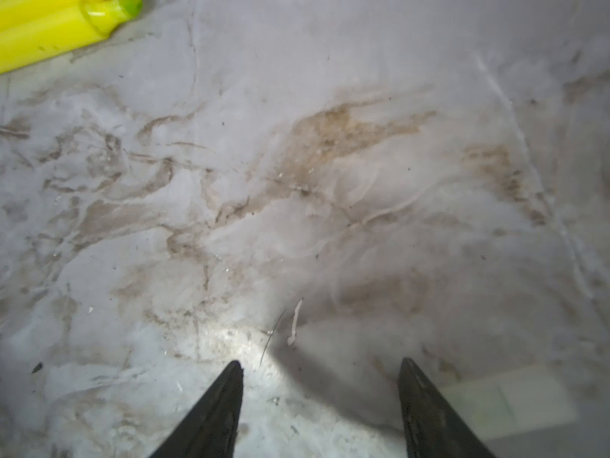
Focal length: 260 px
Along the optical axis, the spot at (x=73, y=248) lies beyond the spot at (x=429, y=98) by 5 centimetres.
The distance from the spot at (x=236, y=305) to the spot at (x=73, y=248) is 10 centimetres.
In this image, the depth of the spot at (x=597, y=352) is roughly 8 centimetres.
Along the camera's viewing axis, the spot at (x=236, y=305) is 12 centimetres out.
